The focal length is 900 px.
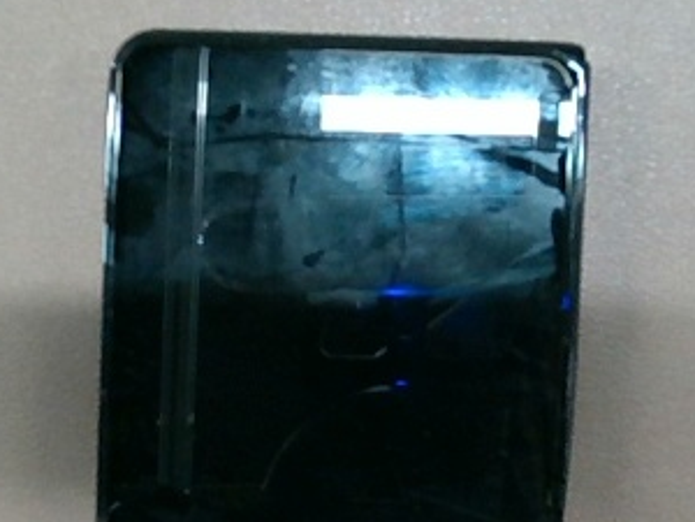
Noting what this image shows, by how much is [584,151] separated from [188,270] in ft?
0.20

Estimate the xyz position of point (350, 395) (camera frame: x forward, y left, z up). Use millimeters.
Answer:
(130, -1, -20)

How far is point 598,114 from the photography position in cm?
13.8

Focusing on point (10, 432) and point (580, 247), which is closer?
point (580, 247)

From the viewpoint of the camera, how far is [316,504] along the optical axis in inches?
5.16

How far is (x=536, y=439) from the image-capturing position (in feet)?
0.42

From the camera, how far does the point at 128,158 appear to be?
131mm

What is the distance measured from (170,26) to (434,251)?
0.181ft

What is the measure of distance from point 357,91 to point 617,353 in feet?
0.19

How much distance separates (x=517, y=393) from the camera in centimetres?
12.9

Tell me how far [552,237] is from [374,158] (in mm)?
28

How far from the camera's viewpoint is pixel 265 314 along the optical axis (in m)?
0.13

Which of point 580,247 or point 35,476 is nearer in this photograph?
point 580,247

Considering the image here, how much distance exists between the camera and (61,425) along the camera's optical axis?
147 millimetres

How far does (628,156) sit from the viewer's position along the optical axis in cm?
13.8

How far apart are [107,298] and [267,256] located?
24mm

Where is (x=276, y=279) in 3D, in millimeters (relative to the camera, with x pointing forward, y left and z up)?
(131, 10, -3)

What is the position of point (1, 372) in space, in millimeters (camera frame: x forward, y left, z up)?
(148, 56, -18)

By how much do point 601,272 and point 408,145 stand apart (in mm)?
37

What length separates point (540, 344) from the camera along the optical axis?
12.8 cm
